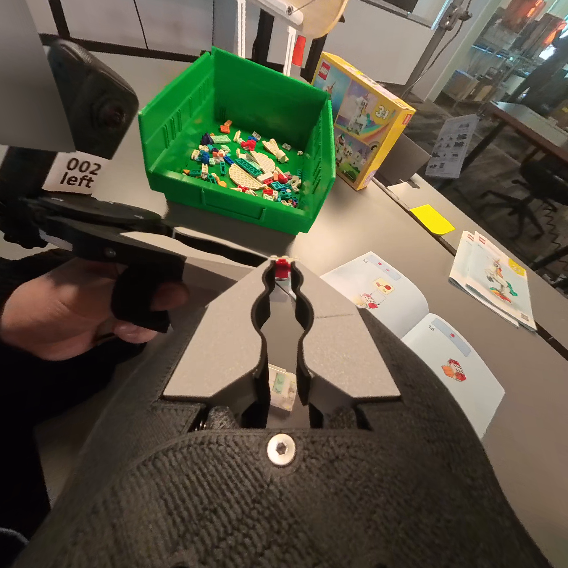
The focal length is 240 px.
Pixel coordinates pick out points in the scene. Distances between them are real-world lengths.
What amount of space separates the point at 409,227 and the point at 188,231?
0.414m

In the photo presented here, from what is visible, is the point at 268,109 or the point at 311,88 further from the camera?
the point at 268,109

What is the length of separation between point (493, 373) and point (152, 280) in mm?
411

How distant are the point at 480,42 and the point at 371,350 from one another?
6.270m

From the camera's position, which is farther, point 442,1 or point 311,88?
point 442,1

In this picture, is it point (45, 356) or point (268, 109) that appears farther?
point (268, 109)

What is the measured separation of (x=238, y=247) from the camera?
18.6 centimetres

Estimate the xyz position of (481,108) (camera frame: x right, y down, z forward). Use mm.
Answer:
(3645, -3246, 4406)

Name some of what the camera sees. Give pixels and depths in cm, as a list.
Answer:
- yellow set box (366, 123): 40.4 cm
- open instruction booklet (430, 338): 30.5 cm
- yellow note (431, 218): 49.3 cm
- red brick (282, 266): 14.3 cm

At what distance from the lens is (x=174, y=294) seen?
0.143m

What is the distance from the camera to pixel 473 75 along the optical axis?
13.981ft

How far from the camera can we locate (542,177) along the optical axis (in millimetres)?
2009

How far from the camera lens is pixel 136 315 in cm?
14.3

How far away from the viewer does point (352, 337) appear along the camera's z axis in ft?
0.270

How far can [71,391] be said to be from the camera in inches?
6.94

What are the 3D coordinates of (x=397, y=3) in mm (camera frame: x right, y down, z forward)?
(727, -1794, 1527)

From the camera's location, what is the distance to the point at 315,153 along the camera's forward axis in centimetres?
38.8

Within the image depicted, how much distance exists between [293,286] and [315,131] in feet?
1.375
